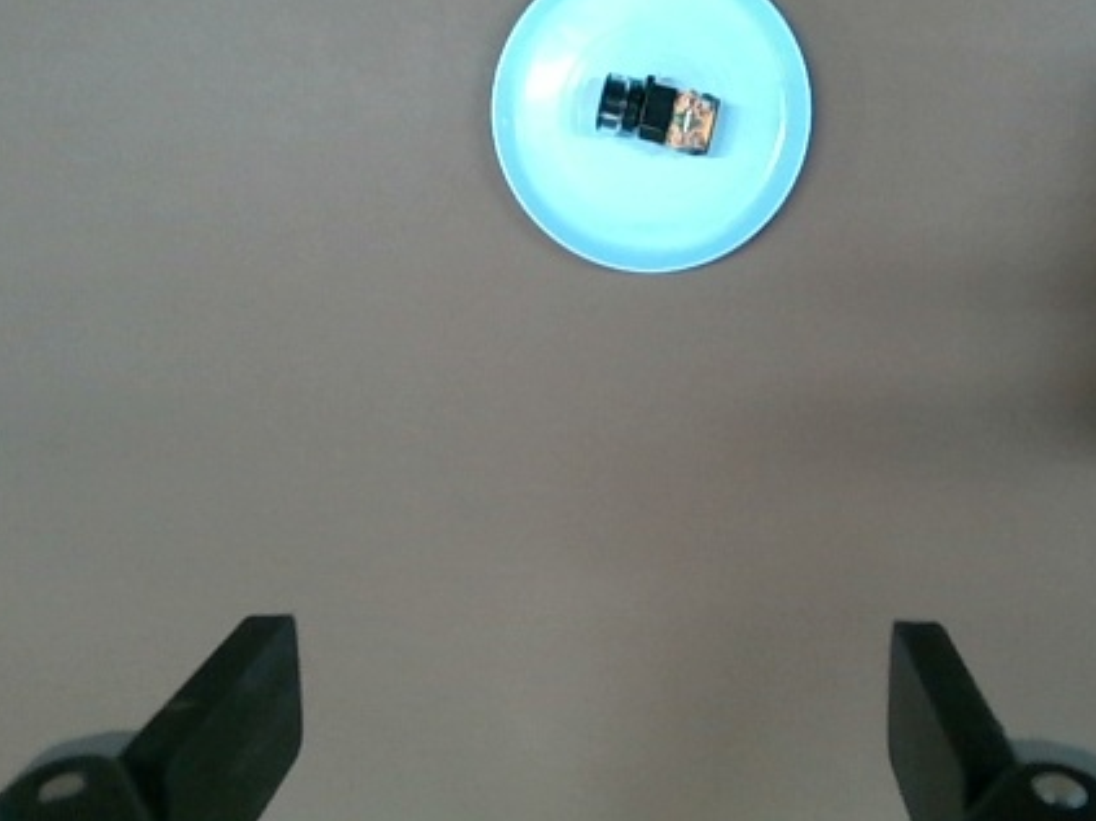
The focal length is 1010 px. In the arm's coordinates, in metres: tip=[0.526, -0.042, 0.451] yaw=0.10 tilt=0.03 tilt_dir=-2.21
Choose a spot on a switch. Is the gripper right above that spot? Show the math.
Switch: at (667, 112)
Going straight down, the gripper lands at: (658, 314)
Error right in the image ≈ 0.007 m
Error up in the image ≈ 0.120 m
Image right, in the arm's axes = (cos(yaw), sin(yaw)) = (cos(0.10), sin(0.10)) = (0.995, 0.100)
Image up, in the arm's axes = (-sin(yaw), cos(yaw)) = (-0.100, 0.995)
Move = error right × image right + error up × image up = 0.007 × (0.995, 0.100) + 0.120 × (-0.100, 0.995) = (-0.005, 0.120) m
Goal = tip + move = (0.526, -0.042) + (-0.005, 0.120) = (0.521, 0.078) m
Length of the move = √((-0.005)² + 0.120²) = 0.120 m
Lined up (within 0.02 m)? 0.120 ≥ 0.02, so no
